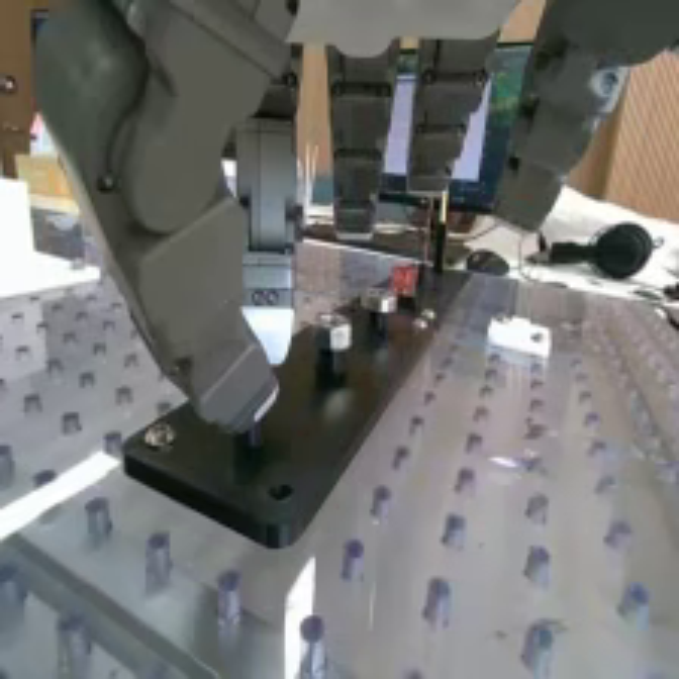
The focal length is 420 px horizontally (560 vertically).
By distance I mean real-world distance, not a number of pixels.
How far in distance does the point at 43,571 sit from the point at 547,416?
0.196 m

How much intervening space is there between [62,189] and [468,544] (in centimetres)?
186.1

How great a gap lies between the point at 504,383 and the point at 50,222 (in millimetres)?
623

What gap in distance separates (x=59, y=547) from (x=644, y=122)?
2.738 metres

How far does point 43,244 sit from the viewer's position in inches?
17.82

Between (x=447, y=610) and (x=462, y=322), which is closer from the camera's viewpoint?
(x=447, y=610)

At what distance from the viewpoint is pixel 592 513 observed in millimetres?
140

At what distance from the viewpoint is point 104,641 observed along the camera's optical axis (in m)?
0.091

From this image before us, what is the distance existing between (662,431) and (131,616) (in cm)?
22.2

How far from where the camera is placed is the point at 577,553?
12.4 cm

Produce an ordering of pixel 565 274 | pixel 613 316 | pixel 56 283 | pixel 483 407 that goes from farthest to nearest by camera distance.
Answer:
pixel 565 274 > pixel 613 316 > pixel 56 283 > pixel 483 407

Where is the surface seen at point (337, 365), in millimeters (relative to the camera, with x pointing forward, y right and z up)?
(201, -3, -10)

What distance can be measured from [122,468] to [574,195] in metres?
1.146

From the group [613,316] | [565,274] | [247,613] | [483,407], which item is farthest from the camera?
[565,274]

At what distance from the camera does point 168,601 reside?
3.95 inches

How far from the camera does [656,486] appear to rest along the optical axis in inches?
6.13

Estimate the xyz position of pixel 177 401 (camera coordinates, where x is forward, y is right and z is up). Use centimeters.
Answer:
(18.3, -7.3, -2.1)

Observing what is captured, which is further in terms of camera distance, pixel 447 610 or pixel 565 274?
pixel 565 274

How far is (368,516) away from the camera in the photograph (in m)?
0.131

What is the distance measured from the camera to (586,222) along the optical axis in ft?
3.340

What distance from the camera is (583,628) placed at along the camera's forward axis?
103 mm

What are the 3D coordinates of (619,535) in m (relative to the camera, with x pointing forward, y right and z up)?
(0.132, 0.088, -0.048)
